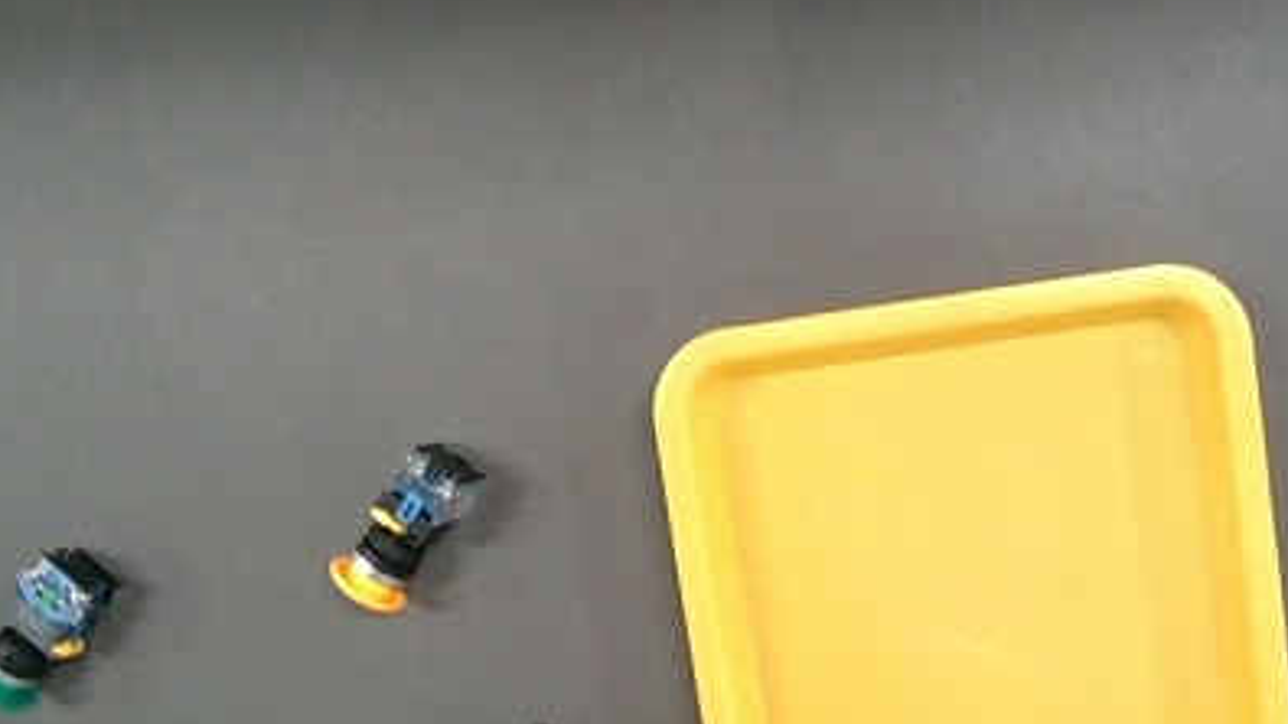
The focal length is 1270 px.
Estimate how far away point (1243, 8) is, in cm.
56.4
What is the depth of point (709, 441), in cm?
58.8
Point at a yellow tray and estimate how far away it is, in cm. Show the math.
Pixel: (973, 520)
Opposite edges: (699, 690), (1281, 617)
Apparent span = √((1281 − 699)² + (690 − 617)²) = 587 px
True span ≈ 26.6 cm
Distance from the camera = focal length × true span / apparent span = 1270 × 26.6 / 587 = 57.6 cm
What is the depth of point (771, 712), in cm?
61.1
